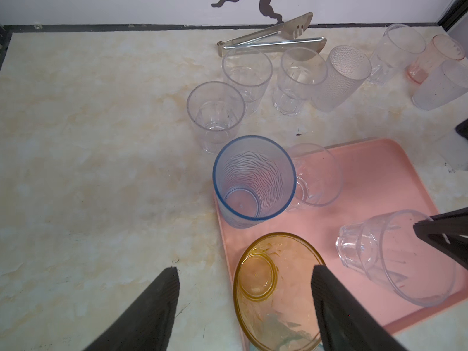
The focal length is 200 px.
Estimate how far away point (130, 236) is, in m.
0.29
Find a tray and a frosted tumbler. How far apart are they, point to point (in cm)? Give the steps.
Tray: at (383, 187), depth ≈ 36.4 cm
Frosted tumbler: at (452, 82), depth ≈ 38.0 cm
Difference across the image ≈ 23.8 cm
Depth difference = 38.0 - 36.4 = 1.6 cm
Straight-line distance = √(difference across the image² + depth difference²) = √(23.8² + 1.6²) = 23.9 cm
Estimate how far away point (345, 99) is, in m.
0.38
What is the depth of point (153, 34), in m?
0.44
